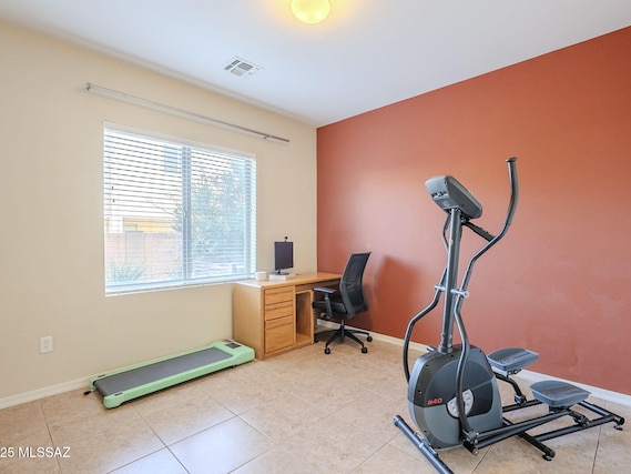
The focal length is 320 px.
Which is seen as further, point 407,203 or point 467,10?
point 407,203

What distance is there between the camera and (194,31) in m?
2.41

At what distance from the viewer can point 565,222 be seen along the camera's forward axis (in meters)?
2.50

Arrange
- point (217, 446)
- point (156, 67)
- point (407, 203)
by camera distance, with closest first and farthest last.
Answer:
point (217, 446)
point (156, 67)
point (407, 203)

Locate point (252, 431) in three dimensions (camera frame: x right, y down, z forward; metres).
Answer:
(-0.39, 1.22, 2.03)

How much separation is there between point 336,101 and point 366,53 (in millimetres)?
966

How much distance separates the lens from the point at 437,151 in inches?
128

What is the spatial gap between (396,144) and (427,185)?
6.22ft

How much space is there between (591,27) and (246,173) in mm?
3299

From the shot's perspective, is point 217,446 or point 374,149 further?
point 374,149

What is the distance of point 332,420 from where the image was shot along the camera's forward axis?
2.13 metres

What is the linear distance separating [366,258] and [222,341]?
178cm

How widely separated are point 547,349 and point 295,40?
3.22m

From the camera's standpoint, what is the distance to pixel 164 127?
3095 mm

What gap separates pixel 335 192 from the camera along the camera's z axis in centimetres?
427

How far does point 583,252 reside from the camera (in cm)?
242

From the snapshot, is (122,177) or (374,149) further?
(374,149)

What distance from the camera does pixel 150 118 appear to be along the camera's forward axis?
300 centimetres

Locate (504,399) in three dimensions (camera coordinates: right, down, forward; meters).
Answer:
(1.43, 1.22, 2.36)

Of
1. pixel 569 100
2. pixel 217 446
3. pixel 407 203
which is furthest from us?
pixel 407 203

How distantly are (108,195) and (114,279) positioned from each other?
0.72 m

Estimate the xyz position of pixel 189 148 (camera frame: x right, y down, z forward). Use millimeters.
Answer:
(-1275, -902, 3296)

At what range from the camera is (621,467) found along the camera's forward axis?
1622mm
